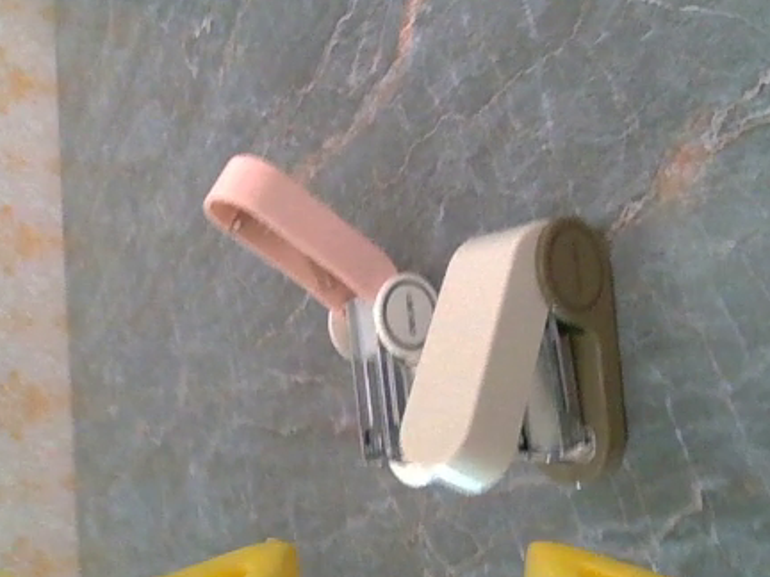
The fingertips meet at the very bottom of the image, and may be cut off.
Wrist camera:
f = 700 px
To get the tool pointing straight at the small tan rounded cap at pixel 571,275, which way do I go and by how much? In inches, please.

right by 1.5, up by 0.4

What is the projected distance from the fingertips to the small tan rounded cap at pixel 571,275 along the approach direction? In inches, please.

3.2

